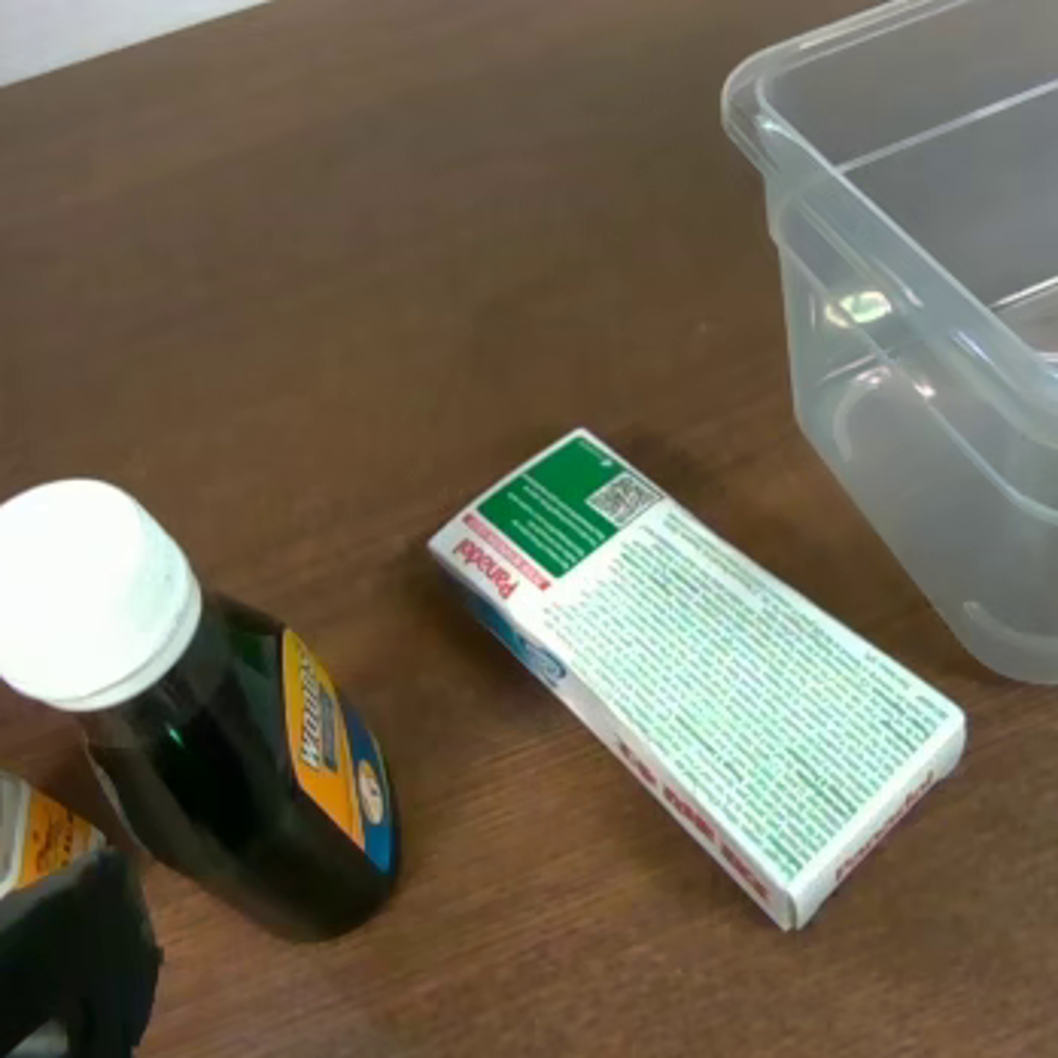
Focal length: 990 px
The width across the box seen at (776, 731) works out to 0.05 m.
The width across the bottle seen at (229, 746) works out to 0.04 m.
Weighing the bottle seen at (229, 746) against the white cap seen at (68, 576) for camera distance, the nearer is the white cap.
